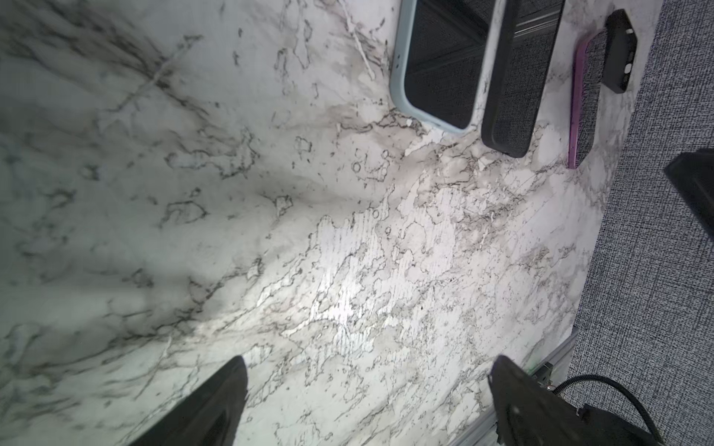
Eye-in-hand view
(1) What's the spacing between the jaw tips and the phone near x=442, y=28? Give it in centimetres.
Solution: Approximately 17.5 cm.
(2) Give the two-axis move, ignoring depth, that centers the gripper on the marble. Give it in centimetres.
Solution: Left by 5.7 cm; up by 4.5 cm.
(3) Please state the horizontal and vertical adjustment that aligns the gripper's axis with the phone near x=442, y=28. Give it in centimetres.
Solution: Right by 4.7 cm; up by 12.0 cm.
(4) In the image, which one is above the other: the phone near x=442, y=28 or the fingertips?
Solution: The phone near x=442, y=28.
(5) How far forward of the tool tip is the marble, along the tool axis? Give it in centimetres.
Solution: Approximately 4.1 cm.
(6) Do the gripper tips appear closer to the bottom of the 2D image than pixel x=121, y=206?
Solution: Yes.
